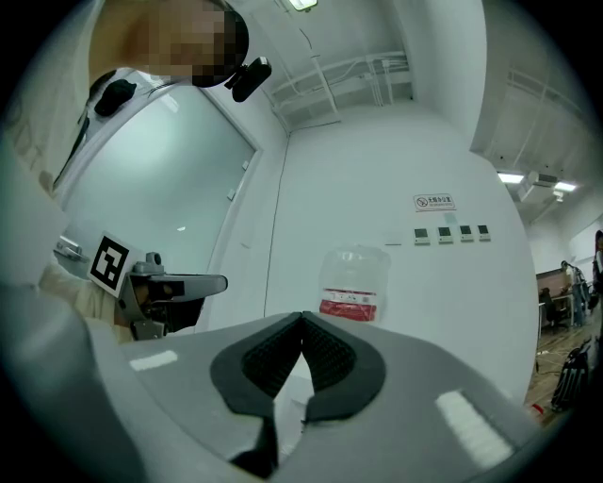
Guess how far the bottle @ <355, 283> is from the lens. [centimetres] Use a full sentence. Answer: From the lens, the bottle @ <355, 283> is about 48 cm away.
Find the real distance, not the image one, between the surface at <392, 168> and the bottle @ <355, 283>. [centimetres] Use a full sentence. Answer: In the real scene, the surface at <392, 168> and the bottle @ <355, 283> are separated by 92 cm, point to point.
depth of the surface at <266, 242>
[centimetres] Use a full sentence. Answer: The surface at <266, 242> appears at a camera distance of 108 cm.
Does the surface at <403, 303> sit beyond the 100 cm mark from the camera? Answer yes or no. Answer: No
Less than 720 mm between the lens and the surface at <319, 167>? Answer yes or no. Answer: No
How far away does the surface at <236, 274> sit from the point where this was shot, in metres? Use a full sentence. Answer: The camera is separated from the surface at <236, 274> by 0.99 m.
